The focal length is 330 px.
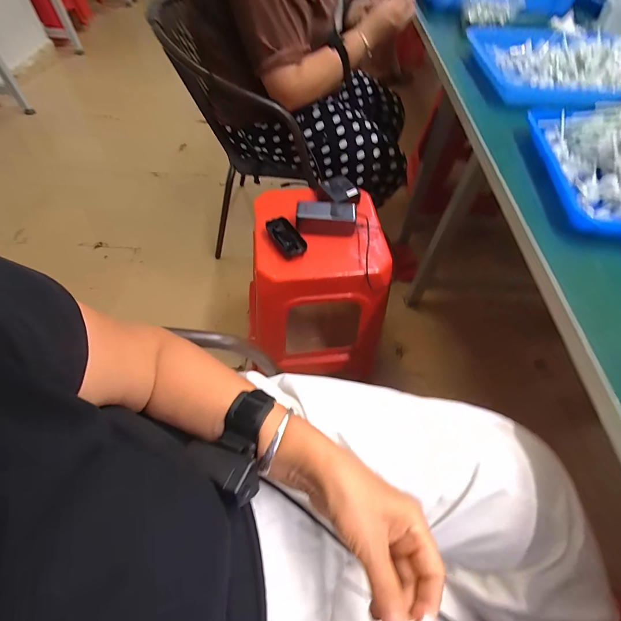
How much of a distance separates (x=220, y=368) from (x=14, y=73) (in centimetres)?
255.0

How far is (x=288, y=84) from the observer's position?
780 mm

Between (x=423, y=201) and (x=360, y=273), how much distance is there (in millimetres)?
836

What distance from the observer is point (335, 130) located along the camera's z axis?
0.910 meters

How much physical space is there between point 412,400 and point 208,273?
3.847 feet

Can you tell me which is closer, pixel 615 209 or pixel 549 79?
pixel 615 209

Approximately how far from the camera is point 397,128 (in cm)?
121.1

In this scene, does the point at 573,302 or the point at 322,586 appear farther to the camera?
the point at 573,302

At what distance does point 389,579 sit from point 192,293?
52.81 inches

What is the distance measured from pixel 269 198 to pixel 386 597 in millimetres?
788

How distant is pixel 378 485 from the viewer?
0.271 m

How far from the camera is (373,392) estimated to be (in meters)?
0.450

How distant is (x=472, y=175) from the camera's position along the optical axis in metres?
0.798

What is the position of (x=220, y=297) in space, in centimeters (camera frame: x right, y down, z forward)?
(-38.1, -5.5, 138.8)

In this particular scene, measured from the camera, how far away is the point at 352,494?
25.7cm

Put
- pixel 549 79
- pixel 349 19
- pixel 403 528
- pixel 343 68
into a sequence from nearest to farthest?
pixel 403 528 < pixel 549 79 < pixel 343 68 < pixel 349 19

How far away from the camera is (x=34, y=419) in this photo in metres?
0.179

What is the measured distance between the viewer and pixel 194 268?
1412 mm

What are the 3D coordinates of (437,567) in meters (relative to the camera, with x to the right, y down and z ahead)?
(0.093, 0.189, 0.242)

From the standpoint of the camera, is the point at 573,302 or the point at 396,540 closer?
the point at 396,540

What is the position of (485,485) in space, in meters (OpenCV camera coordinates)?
(0.172, 0.173, 0.324)

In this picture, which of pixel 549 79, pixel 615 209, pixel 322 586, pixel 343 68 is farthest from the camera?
pixel 343 68

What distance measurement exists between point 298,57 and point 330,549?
949 millimetres
